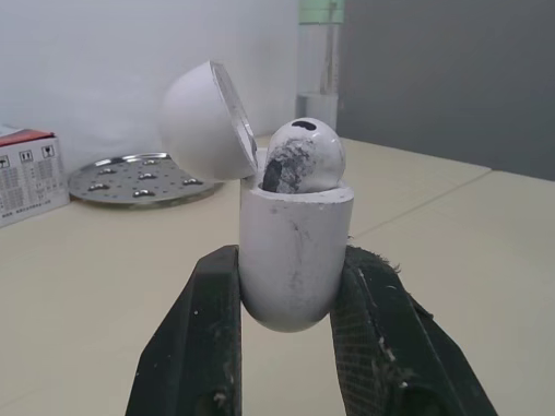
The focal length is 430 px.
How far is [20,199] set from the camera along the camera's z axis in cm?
43.1

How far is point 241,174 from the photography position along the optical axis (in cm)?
7.7

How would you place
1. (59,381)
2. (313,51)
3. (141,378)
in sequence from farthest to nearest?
(313,51) > (59,381) > (141,378)

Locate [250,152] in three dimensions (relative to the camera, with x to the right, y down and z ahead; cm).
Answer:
(-0.5, -1.0, 7.7)

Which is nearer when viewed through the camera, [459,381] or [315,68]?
[459,381]

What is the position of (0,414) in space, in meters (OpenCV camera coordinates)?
(-0.146, 0.108, 0.211)

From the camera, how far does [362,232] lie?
437 millimetres

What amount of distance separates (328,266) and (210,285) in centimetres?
2.2

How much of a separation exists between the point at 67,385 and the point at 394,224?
1.118ft

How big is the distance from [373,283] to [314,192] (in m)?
0.019

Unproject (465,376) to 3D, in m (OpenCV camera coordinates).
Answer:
(0.027, 0.024, 0.063)

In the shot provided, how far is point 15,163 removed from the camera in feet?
1.383

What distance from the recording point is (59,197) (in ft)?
1.558

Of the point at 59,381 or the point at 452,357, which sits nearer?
the point at 452,357

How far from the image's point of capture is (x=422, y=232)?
0.442 metres

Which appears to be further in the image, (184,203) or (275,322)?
(184,203)

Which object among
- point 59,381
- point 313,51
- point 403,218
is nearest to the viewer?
point 59,381

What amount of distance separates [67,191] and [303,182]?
0.478 meters

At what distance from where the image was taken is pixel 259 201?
76 mm

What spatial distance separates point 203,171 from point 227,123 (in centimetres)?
1.0

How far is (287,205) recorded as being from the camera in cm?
7.4

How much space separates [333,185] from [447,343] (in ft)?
0.106

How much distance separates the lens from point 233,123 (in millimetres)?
72
